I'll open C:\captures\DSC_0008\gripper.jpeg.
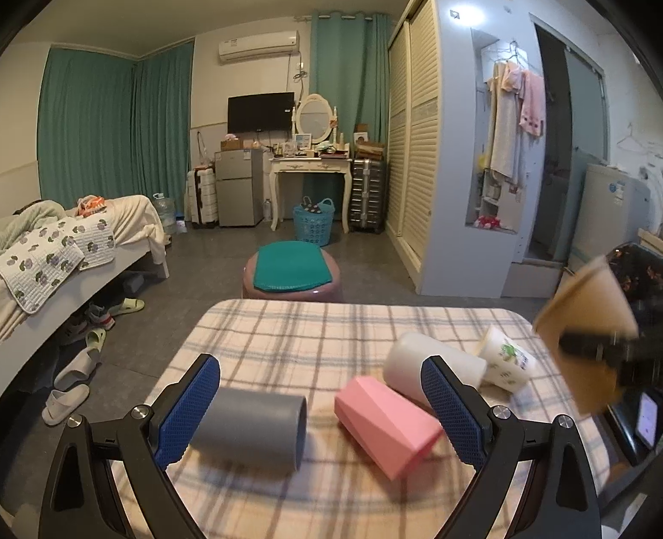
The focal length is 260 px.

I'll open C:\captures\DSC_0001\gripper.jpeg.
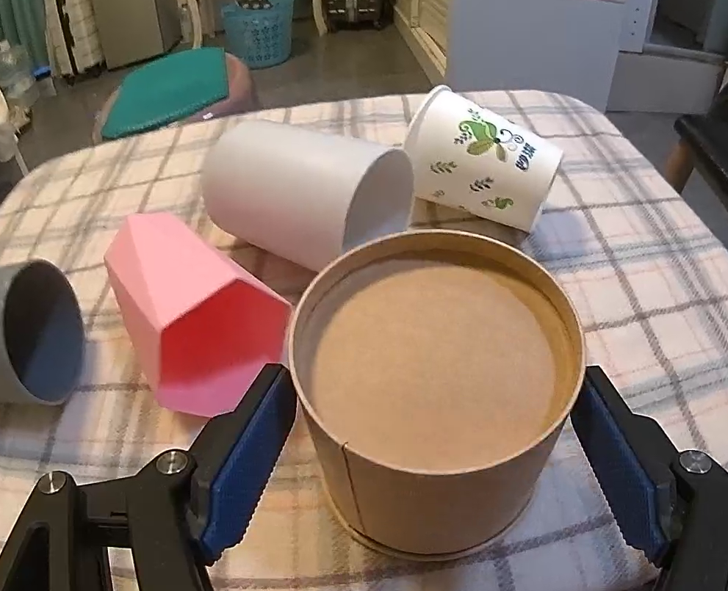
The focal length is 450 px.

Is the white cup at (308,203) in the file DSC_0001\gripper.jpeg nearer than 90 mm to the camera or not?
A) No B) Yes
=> A
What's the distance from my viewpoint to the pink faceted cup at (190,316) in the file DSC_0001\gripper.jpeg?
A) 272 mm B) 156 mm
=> B
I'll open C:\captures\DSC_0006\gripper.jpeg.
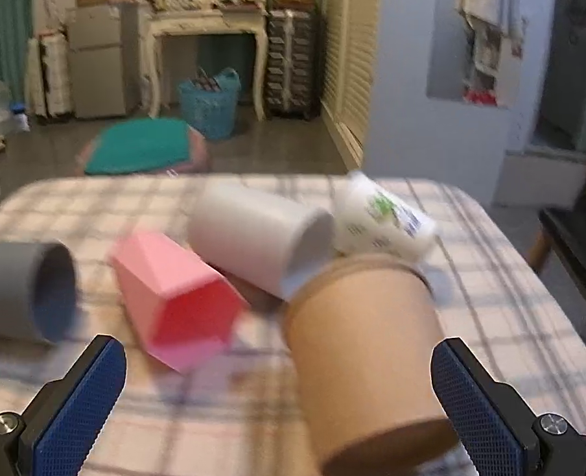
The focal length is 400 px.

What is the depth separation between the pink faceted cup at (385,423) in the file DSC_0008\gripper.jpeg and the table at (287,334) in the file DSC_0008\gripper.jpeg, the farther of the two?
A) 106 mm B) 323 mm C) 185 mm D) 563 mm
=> C
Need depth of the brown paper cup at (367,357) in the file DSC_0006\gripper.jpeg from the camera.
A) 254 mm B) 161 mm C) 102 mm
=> B
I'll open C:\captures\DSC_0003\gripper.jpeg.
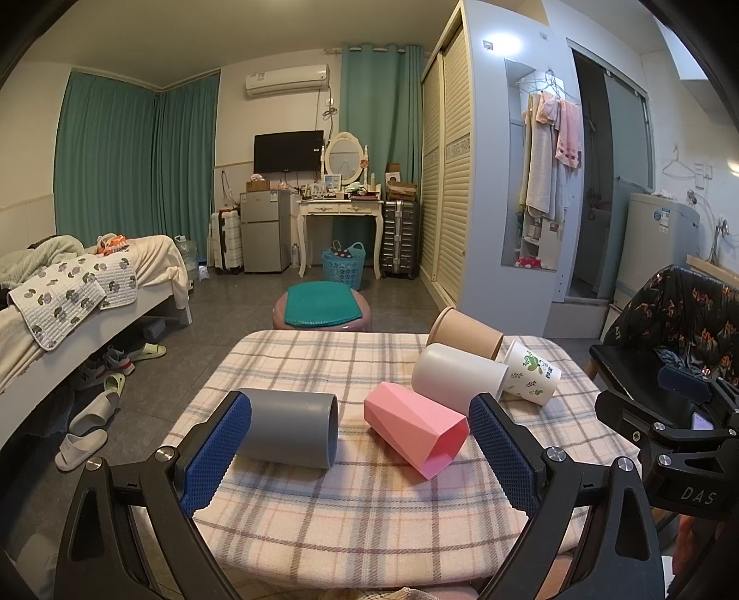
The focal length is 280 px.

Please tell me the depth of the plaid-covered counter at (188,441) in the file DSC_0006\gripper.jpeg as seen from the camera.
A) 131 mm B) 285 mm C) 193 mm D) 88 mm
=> C
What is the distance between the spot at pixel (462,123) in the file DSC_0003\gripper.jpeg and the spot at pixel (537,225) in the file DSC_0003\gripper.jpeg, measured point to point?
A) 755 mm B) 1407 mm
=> A
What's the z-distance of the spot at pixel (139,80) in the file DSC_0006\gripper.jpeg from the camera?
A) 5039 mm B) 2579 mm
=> B
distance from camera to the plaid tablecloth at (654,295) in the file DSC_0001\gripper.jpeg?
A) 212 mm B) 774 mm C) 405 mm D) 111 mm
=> A
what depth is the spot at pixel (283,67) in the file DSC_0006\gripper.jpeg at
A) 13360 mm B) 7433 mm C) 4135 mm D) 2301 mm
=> D
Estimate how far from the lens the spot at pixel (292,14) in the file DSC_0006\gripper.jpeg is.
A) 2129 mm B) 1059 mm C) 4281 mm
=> A
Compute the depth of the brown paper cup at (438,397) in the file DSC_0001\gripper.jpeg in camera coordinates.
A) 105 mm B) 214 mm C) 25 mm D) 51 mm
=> A
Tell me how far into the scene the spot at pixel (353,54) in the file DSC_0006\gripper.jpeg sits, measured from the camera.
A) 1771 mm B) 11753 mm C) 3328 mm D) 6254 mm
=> A
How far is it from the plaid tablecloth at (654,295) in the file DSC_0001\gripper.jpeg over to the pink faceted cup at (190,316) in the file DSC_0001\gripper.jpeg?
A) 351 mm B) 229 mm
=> B
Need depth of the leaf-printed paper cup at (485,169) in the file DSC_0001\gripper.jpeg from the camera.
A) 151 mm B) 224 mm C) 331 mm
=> B
